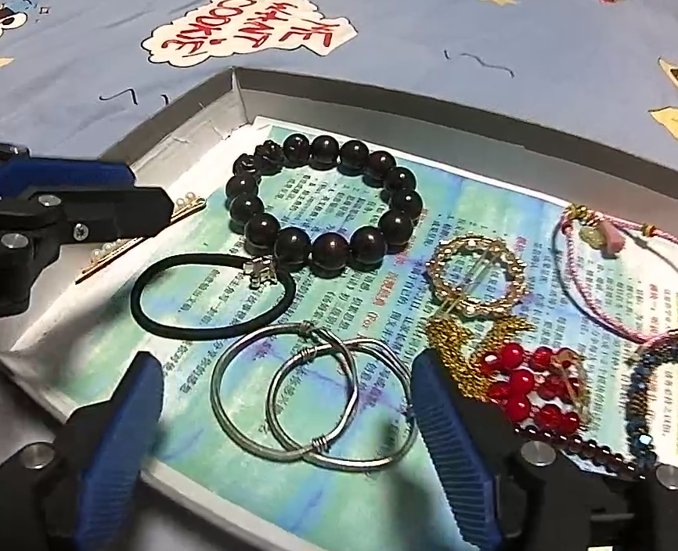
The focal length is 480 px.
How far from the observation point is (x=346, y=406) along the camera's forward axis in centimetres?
14.9

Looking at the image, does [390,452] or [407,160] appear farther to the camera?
[407,160]

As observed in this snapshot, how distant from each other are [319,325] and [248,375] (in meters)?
0.031

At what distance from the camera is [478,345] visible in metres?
0.163

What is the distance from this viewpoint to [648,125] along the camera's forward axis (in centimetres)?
27.0

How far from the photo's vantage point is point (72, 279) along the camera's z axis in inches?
6.96

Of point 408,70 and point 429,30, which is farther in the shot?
point 429,30

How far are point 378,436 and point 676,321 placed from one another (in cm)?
13.5

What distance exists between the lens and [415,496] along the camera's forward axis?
12.9 cm

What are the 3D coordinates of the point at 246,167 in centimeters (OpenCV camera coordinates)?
(-4.2, -4.9, 21.4)

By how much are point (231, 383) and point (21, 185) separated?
9.8 centimetres

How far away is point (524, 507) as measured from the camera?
0.218ft

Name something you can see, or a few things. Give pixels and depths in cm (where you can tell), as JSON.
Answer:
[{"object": "gold ring brooch", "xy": [477, 274]}, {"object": "blue-green printed paper", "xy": [508, 215], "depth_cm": 20.6}, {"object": "flat gray tray", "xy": [487, 142], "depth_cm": 21.2}, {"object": "gold chain", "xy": [469, 340]}, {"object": "pink string bracelet", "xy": [633, 278]}, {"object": "black hair tie", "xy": [210, 297]}]

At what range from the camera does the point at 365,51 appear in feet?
1.028

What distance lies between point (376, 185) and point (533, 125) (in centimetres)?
7.9

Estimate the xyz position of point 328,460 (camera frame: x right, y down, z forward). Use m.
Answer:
(-0.002, 0.054, 0.134)

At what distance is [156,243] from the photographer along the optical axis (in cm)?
19.3

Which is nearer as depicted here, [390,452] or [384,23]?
[390,452]
